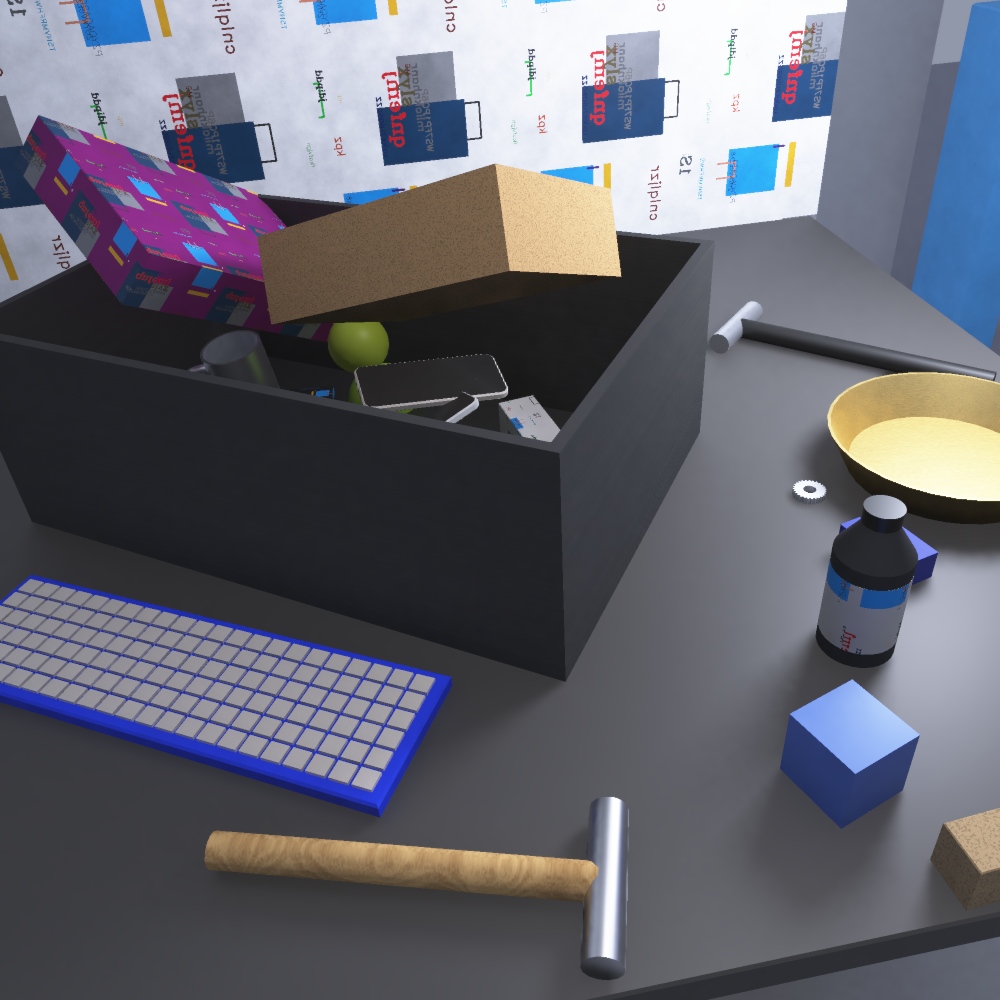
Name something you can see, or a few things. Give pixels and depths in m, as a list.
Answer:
- bin (441, 249): 0.752 m
- gear (809, 497): 0.917 m

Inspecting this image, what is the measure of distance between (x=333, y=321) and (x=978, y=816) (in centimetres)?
68.8

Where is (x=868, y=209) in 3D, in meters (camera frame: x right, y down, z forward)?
(1.037, -0.818, 2.625)

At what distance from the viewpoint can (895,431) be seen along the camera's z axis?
100.8 centimetres

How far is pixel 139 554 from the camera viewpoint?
36.19 inches

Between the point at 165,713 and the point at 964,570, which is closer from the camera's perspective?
the point at 165,713

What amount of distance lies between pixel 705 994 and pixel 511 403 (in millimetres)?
625

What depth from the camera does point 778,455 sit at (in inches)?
39.05

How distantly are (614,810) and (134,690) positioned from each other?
39.6cm

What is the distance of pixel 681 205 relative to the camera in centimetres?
150.7

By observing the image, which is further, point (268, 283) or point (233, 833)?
point (268, 283)

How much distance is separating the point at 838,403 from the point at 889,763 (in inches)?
18.77

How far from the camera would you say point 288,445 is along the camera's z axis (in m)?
0.73

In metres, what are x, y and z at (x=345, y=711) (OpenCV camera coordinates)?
(-0.119, 0.163, 0.717)

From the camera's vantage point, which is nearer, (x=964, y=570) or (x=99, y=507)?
(x=964, y=570)

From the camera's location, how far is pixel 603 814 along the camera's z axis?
24.35 inches

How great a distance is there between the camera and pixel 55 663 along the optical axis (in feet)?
2.55

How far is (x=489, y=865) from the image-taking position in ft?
1.95
